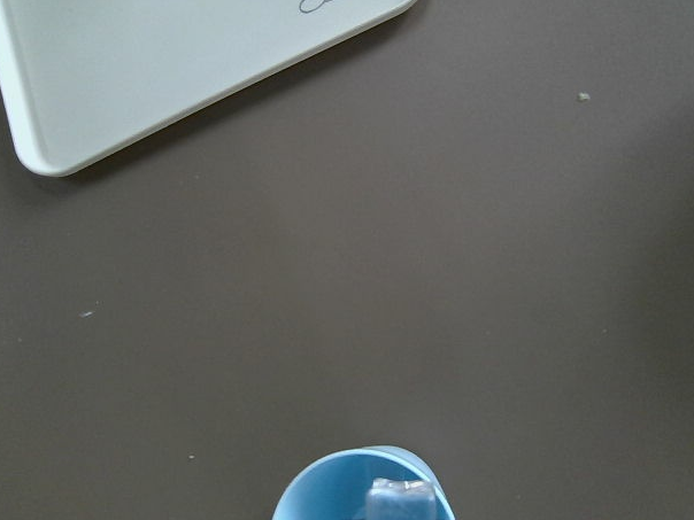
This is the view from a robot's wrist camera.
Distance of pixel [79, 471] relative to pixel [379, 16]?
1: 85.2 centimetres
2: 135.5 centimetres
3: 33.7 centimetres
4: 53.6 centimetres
3
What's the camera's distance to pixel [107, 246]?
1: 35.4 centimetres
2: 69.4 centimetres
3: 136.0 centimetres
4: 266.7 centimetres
1
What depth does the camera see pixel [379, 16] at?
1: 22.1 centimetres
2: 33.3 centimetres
2
